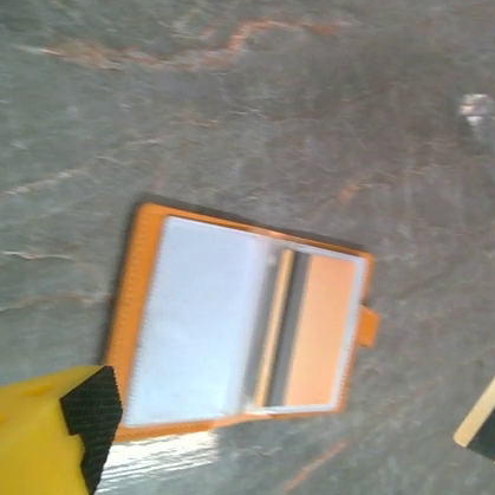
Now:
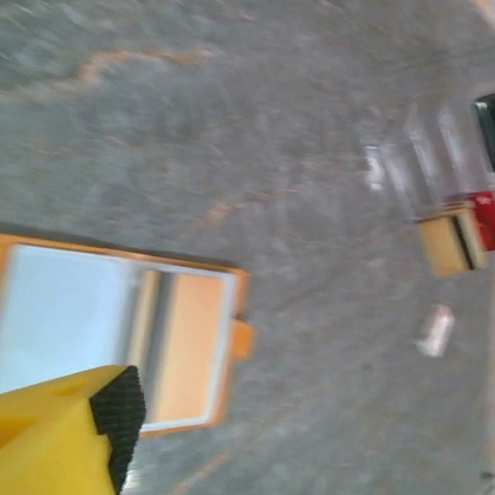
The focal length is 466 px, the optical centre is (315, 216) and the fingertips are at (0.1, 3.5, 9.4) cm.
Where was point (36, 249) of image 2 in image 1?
[185, 222]
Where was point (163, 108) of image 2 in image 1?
[302, 80]
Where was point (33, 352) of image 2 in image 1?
[182, 326]
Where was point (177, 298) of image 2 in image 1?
[310, 280]
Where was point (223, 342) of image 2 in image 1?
[352, 327]
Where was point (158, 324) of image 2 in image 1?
[291, 305]
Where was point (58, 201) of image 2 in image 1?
[206, 174]
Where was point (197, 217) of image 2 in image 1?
[329, 197]
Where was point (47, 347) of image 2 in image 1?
[194, 322]
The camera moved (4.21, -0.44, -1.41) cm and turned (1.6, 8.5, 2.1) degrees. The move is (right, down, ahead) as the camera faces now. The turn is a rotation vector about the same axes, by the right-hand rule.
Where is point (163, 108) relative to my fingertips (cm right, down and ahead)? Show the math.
Match in image 1: (302, 80)
Lens distortion: small
Without the rotation = (302, 80) rotated by (-1.6, -8.5, -2.1) degrees = (228, 94)
Shift in x = 228 - 163 = 65 px
Pixels from centre = 228 - 315 = -87 px
Depth = (focal length * move right - pixels from centre * move ahead) / shift = (466 * 4.21 - (-87) * (-1.41)) / 65 = (1961.86 - 122.67) / 65 = 1839.19 / 65 = 28.3 cm
Right of the camera = (x - centre x) * depth / focal length = (163 - 315) * 28.3 / 466 = -9.2 cm
Down from the camera = (y - centre y) * depth / focal length = (108 - 216) * 28.3 / 466 = -6.6 cm
From the fingertips = (right, down, depth) - fingertips = (-9.2, -6.6, 28.3) - (0.1, 3.5, 9.4) = (-9.3, -10.1, 18.9) cm
Between the fingers? no
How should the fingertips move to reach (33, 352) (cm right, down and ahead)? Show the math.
Match in image 1: (182, 326)
Lens distortion: small
Without the rotation = (182, 326) rotated by (-1.6, -8.5, -2.1) degrees = (107, 353)
Shift in x = 107 - 33 = 74 px
Pixels from centre = 107 - 315 = -208 px
Depth = (focal length * move right - pixels from centre * move ahead) / shift = (466 * 4.21 - (-208) * (-1.41)) / 74 = (1961.86 - 293.28) / 74 = 1668.58 / 74 = 22.5 cm
Right of the camera ~ -13.7 cm
Down from the camera ~ 6.7 cm
From the fingertips = (right, down, depth) - fingertips = (-13.7, 6.7, 22.5) - (0.1, 3.5, 9.4) = (-13.8, 3.2, 13.1) cm
Between the fingers? no
